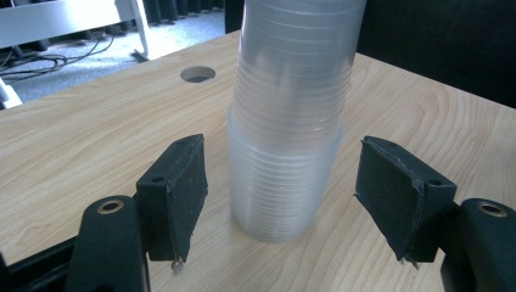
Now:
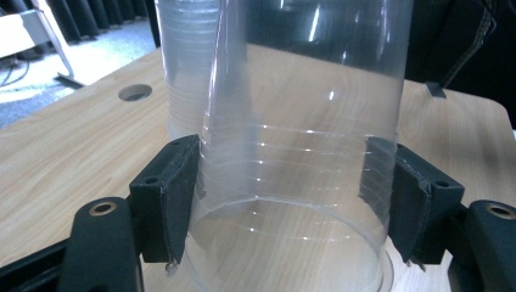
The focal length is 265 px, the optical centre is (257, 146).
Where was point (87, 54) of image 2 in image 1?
[162, 36]
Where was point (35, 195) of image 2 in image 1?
[77, 163]
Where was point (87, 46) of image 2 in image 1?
[164, 29]
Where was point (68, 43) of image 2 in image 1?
[149, 24]
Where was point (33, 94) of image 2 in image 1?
[111, 65]
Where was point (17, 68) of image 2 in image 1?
[103, 41]
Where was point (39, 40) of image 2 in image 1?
[125, 18]
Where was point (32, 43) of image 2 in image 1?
[118, 19]
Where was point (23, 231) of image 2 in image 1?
[55, 200]
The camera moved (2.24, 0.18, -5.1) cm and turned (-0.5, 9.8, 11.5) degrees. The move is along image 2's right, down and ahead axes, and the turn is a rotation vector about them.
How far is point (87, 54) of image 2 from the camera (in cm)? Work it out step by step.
In image 1: (162, 36)
Lens distortion: small
Without the rotation = (162, 36) rotated by (0.5, -9.8, -11.5) degrees = (84, 51)
Shift in x = 84 - 87 = -3 px, too small to triangulate
Estimated depth ≈ 182.7 cm
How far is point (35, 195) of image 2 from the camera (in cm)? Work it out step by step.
In image 1: (77, 163)
Lens distortion: small
Without the rotation = (77, 163) rotated by (0.5, -9.8, -11.5) degrees = (10, 209)
Shift in x = 10 - 35 = -25 px
Pixels from centre = 10 - 257 = -247 px
Depth = (focal length · move right - pixels from centre · move ahead) / shift = (265 · 2.24 - (-247) · (-5.1)) / (-25) = (593.6 - 1259.7) / (-25) = -666.1 / (-25) = 26.6 cm
